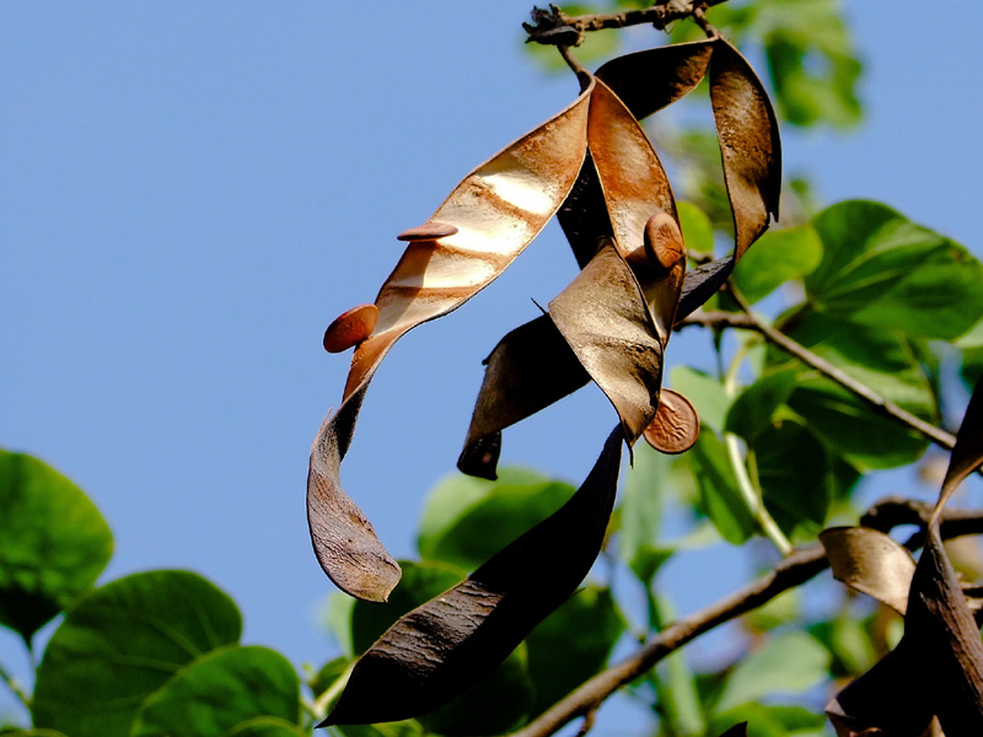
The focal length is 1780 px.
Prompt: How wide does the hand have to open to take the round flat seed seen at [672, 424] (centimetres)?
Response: 1.2 centimetres

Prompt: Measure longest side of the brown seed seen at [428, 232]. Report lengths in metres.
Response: It measures roughly 0.011 metres.

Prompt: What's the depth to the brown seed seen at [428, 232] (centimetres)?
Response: The camera is 31.7 centimetres from the brown seed seen at [428, 232].

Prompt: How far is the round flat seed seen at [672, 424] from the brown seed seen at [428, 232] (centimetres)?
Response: Straight line: 6.0 centimetres.

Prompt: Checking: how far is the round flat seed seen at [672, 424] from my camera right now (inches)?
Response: The round flat seed seen at [672, 424] sits about 13.2 inches away.

